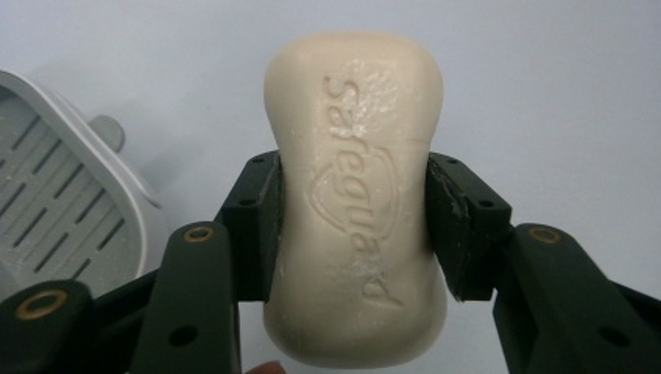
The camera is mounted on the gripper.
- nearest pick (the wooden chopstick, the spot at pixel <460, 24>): no wooden chopstick in this image
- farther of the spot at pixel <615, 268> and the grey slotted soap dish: spot at pixel <615, 268>
